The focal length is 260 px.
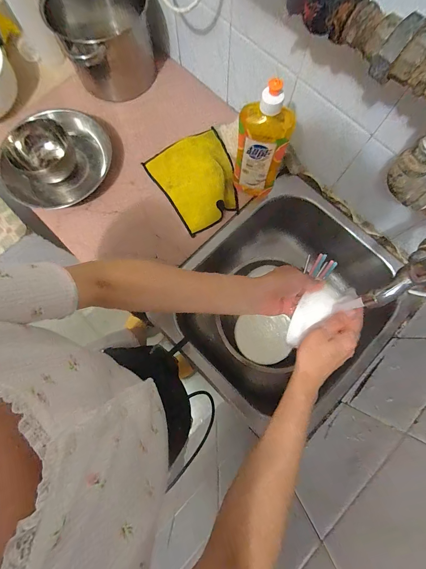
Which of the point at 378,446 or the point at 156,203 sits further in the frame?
the point at 156,203

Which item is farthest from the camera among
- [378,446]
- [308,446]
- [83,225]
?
[83,225]

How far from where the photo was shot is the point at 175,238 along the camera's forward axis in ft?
1.669

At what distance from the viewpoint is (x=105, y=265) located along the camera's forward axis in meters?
0.319

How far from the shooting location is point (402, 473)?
0.267 metres

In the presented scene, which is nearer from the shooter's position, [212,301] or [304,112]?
[212,301]

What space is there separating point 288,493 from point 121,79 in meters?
0.760

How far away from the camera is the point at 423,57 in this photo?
22.8 centimetres

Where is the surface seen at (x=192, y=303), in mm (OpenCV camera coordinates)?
(-27, 25, 333)

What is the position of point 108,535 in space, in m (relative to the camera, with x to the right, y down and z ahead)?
(-0.069, 0.164, 0.170)

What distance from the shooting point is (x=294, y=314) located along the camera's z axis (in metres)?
0.377

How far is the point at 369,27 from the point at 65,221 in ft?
1.715

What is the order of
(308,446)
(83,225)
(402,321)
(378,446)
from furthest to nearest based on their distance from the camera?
1. (83,225)
2. (402,321)
3. (308,446)
4. (378,446)

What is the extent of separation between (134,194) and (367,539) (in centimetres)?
59.6

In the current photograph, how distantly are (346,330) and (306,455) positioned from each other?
212 millimetres

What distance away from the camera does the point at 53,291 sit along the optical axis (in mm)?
242

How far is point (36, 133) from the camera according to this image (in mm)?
480

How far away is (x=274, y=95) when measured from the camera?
1.087 ft

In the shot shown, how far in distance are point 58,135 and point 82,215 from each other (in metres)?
0.158

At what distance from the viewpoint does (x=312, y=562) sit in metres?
0.269

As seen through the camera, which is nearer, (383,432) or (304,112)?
(383,432)

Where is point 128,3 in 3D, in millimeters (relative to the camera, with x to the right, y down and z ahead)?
(-177, -588, 542)

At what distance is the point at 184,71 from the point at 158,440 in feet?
2.352
